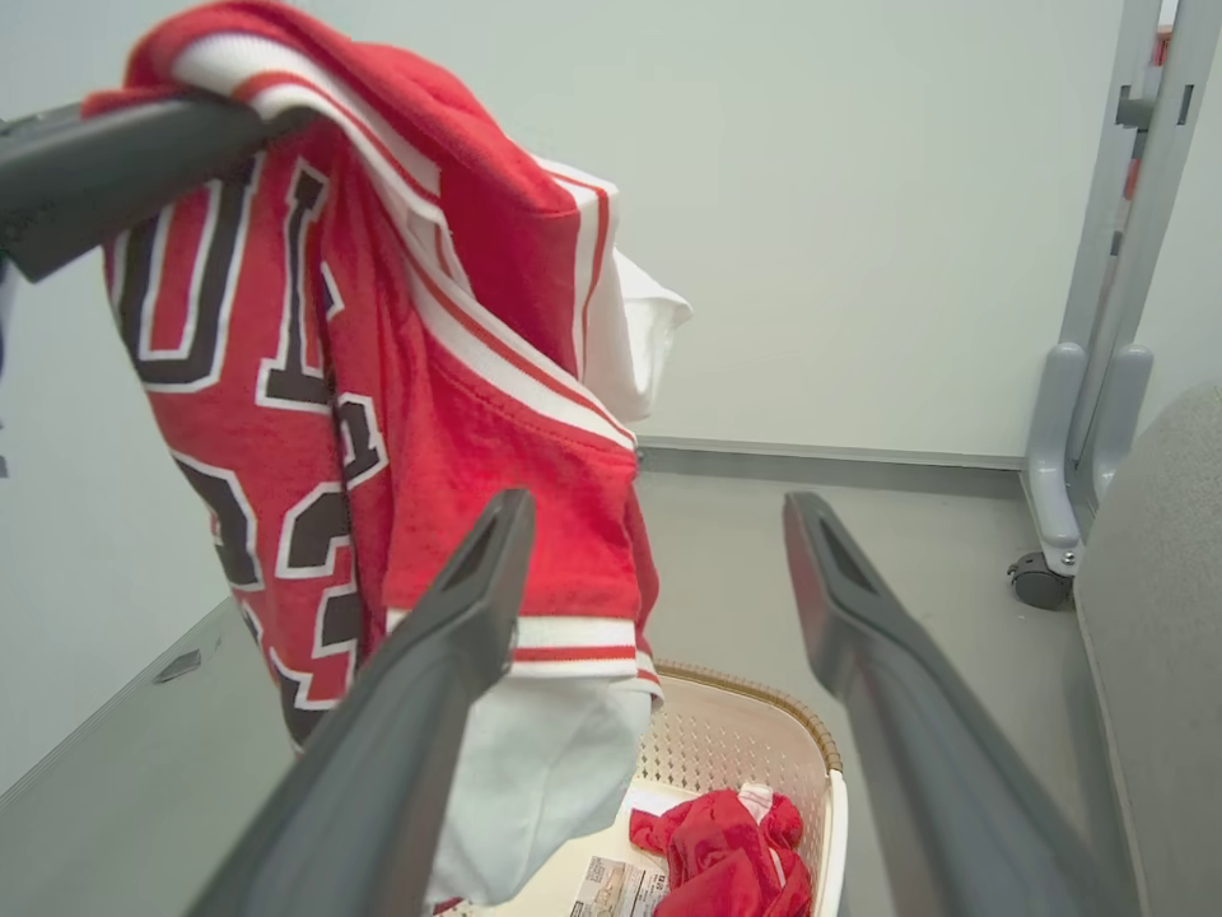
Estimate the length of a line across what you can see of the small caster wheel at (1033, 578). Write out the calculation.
Physical span ≈ 6.4 cm
Edges: (1015, 563), (1063, 604)
Span in pixels = √((1063 - 1015)² + (604 - 563)²) = 63 px
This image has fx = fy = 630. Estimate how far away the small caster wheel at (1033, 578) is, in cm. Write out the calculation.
Depth = focal length · physical span / span in pixels = 630 · 6.4 / 63 = 64.0 cm
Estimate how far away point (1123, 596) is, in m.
0.443
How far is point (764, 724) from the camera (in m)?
0.473
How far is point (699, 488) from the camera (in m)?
0.962
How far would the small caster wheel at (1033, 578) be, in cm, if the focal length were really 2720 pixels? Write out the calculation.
Depth = focal length · physical span / span in pixels = 2720 · 6.4 / 63 = 276.3 cm
